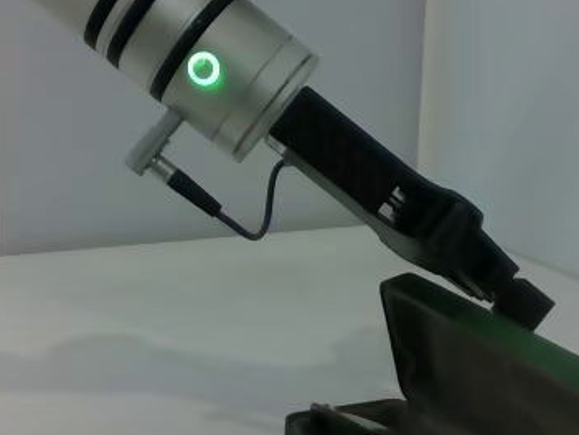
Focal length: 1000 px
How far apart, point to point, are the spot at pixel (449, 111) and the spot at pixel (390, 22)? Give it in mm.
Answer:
100 mm
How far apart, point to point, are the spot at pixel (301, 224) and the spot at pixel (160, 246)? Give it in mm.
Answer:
154 mm
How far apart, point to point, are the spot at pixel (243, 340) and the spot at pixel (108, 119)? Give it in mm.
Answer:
279 mm
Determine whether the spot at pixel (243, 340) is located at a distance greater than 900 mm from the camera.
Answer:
no
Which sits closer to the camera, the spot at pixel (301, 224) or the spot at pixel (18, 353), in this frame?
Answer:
the spot at pixel (18, 353)
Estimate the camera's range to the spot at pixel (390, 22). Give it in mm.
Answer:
932 mm
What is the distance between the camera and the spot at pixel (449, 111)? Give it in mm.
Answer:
936 mm
